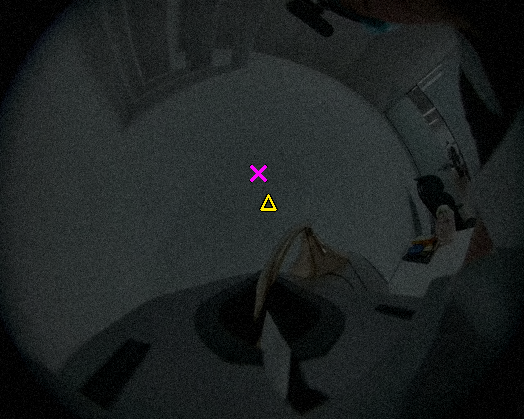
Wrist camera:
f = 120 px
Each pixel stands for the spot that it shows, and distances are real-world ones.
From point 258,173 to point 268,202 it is seventy-nine millimetres.
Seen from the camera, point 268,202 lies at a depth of two hundred ninety millimetres.
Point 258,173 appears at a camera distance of three hundred one millimetres.
